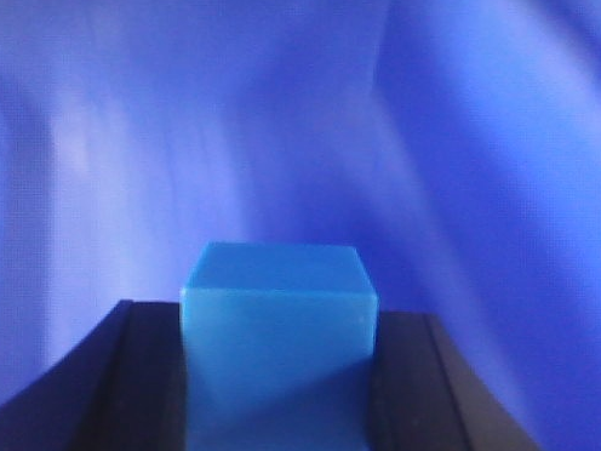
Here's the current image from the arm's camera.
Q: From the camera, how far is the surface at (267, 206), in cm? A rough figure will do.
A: Roughly 44 centimeters.
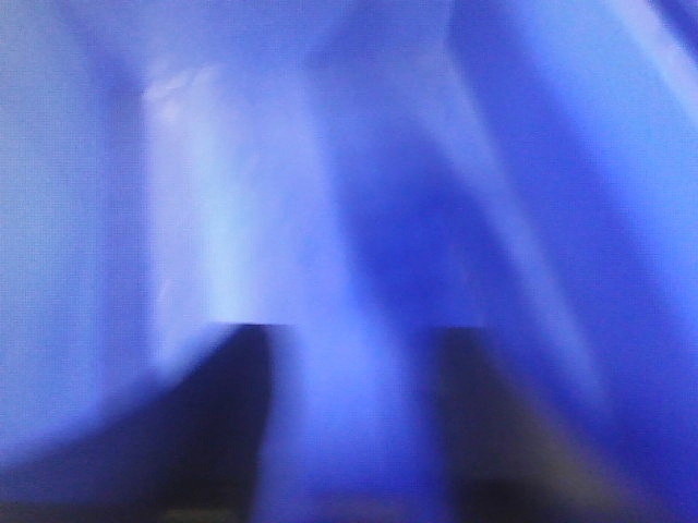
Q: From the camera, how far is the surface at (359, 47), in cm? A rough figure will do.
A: Roughly 45 centimeters.
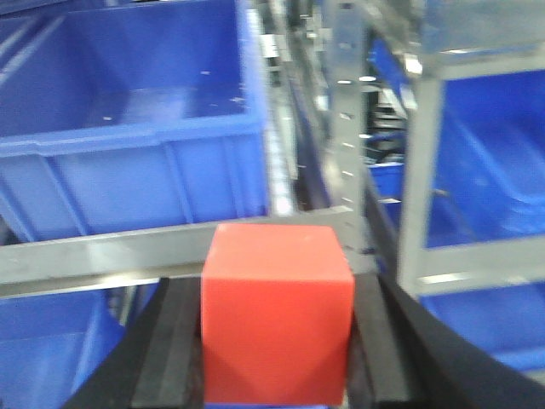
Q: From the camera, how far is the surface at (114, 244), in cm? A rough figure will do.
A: Roughly 57 centimeters.
